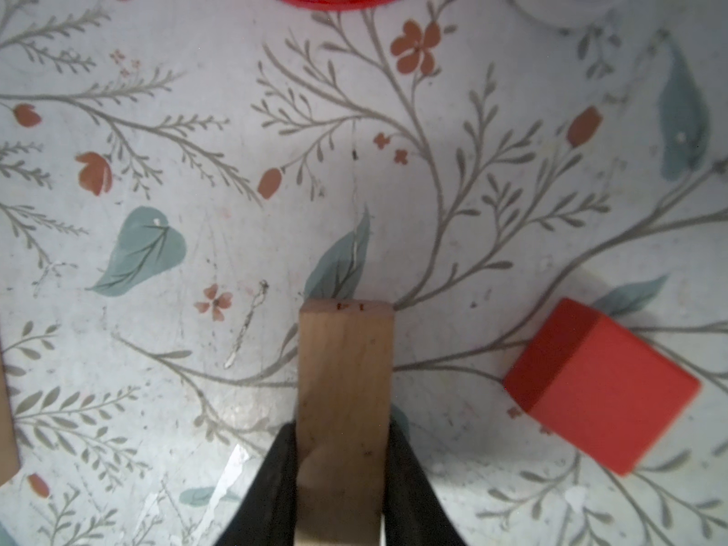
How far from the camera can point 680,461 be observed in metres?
0.100

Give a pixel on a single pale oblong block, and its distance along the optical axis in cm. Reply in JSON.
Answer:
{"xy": [345, 360], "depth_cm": 7.8}

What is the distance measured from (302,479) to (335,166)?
0.245 feet

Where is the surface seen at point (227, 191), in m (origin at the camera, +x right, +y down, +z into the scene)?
(-0.040, -0.022, 0.085)

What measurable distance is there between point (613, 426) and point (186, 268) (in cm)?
12.2

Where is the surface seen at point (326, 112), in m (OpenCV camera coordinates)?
(-0.010, -0.041, 0.082)

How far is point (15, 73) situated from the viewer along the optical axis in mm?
79

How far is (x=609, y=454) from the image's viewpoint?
84 mm

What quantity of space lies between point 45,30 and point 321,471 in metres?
0.137

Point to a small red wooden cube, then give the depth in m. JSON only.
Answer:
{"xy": [601, 385], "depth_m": 0.080}

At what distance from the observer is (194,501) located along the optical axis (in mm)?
102

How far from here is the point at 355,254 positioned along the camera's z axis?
88 mm

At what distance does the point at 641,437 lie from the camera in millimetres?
83

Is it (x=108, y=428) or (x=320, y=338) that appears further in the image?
(x=108, y=428)

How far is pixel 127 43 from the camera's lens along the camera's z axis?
0.079 m

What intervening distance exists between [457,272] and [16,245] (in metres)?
0.135

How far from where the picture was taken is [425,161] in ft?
0.277
